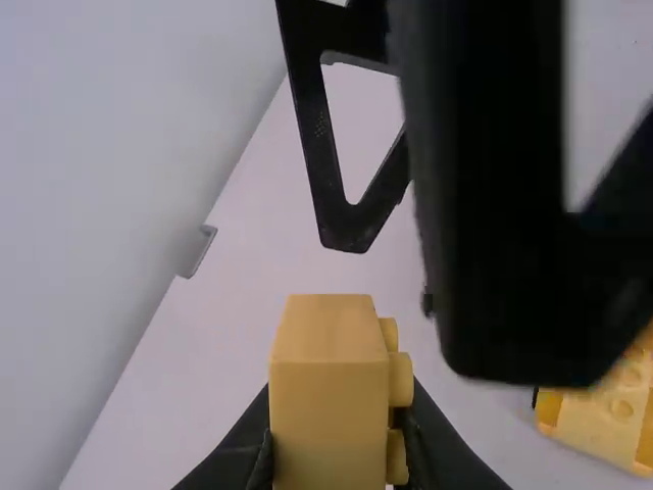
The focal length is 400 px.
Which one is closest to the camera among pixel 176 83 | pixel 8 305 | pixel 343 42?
pixel 343 42

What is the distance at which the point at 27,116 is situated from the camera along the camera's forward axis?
0.34 m

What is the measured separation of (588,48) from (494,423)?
0.30 meters

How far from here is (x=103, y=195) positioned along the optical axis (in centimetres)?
40.4

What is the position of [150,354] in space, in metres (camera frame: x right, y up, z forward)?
(-0.196, -0.112, 0.419)

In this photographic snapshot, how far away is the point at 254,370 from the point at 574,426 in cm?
24.1

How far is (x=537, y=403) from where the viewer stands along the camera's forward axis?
0.699 feet

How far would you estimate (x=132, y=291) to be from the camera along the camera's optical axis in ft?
1.46

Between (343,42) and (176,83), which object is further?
(176,83)

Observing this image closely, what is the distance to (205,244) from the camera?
0.46 m

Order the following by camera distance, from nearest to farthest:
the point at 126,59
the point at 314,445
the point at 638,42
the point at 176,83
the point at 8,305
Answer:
the point at 314,445 < the point at 638,42 < the point at 8,305 < the point at 126,59 < the point at 176,83

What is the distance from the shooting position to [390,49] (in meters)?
0.12

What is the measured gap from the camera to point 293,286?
36.5cm

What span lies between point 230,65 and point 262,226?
0.22m

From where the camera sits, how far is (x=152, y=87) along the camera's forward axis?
421mm

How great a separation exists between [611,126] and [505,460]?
24.1 centimetres

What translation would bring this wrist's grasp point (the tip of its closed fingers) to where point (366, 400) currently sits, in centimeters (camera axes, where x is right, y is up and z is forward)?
(0.4, 1.1, -3.5)

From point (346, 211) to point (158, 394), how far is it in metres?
0.35

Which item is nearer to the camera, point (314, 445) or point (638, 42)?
point (314, 445)

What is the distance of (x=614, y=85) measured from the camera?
29.7 centimetres

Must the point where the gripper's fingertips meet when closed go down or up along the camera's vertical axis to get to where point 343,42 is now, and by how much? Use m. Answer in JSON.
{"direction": "up", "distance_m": 0.097}

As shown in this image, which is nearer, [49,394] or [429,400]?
[429,400]

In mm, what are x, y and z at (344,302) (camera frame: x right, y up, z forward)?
(2, -12, 87)

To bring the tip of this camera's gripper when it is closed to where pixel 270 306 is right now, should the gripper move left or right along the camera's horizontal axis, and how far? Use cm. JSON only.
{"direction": "left", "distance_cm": 6.0}

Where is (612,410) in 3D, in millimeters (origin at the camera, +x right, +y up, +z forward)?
(130, -76, 185)

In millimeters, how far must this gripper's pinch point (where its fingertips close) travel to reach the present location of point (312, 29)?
103

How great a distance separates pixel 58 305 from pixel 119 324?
6.7 cm
